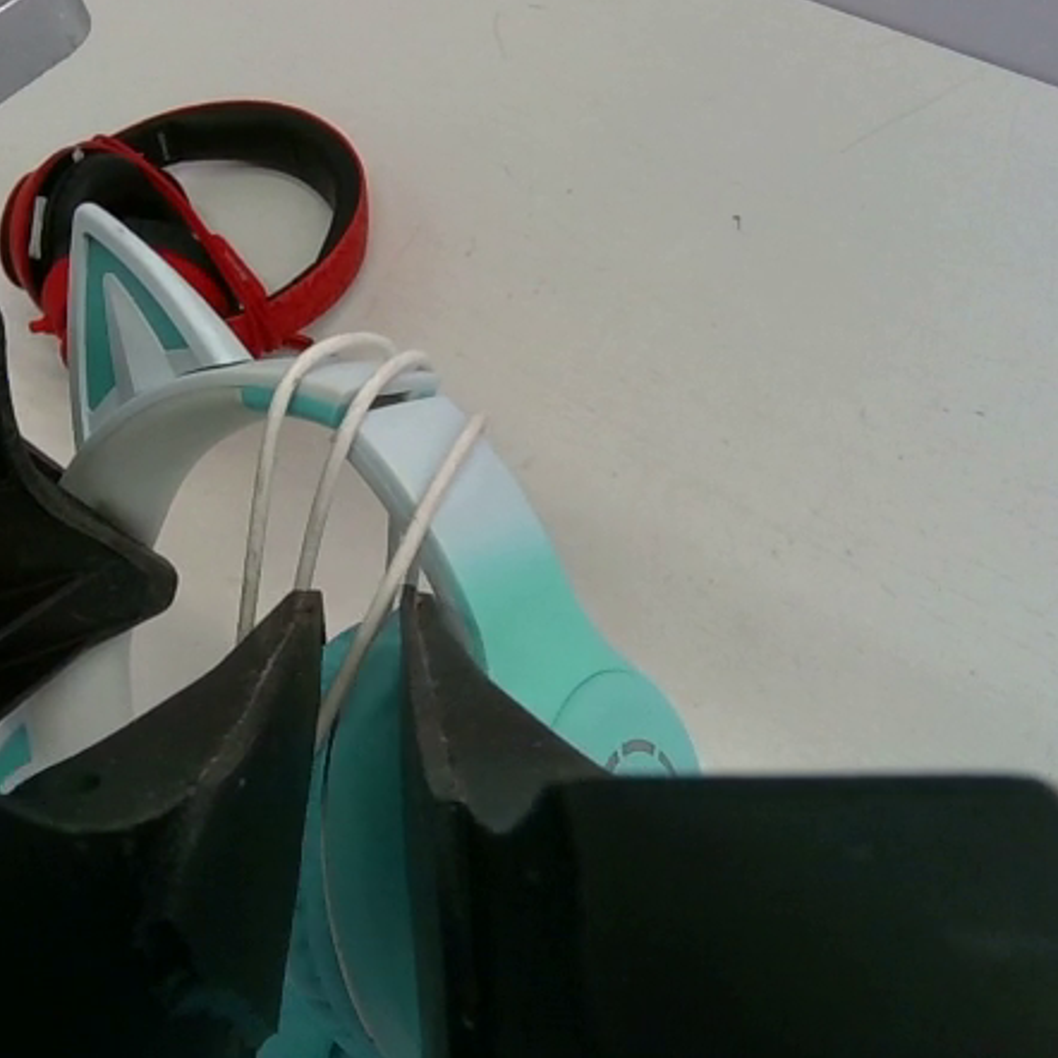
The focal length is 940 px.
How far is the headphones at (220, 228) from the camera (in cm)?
44.4
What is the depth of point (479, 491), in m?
0.159
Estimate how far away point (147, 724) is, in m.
0.092
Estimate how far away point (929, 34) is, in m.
0.526
